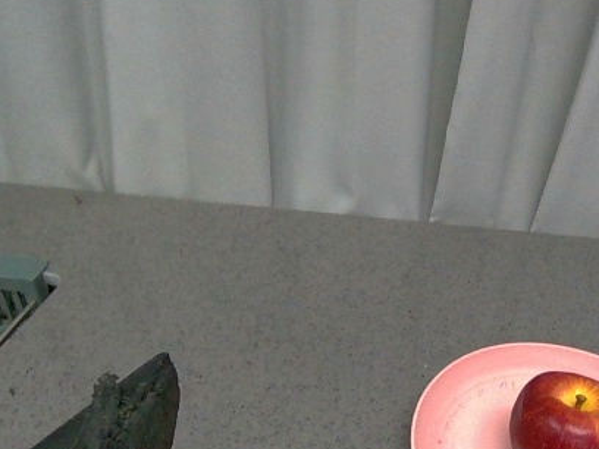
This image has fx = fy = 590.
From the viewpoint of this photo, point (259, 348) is 52.6 centimeters away.
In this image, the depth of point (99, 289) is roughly 60.7 centimeters.
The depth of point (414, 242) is 68.3 centimeters.
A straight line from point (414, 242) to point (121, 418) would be 62.3 centimeters long.
